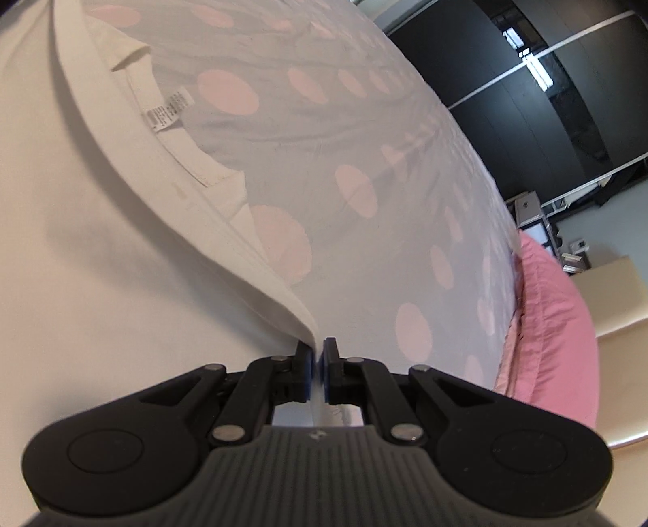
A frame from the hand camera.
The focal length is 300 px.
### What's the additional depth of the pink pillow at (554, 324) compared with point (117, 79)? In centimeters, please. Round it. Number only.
38

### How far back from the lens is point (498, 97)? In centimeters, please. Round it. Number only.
143

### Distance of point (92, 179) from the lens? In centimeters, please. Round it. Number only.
14

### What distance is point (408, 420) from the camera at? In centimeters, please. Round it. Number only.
6

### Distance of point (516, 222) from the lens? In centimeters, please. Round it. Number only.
125

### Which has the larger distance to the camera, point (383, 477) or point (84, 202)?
point (84, 202)

